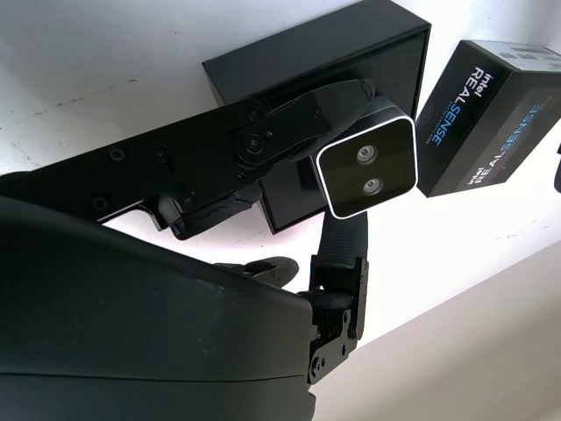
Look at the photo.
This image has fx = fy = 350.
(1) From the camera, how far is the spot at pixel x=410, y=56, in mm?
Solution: 133
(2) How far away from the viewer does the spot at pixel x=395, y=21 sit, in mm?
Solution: 132
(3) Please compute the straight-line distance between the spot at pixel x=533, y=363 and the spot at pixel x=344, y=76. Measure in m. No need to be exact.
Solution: 0.75
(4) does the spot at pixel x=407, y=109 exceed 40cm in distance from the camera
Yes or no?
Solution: No.
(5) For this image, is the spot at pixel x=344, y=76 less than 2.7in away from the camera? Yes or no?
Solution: No.
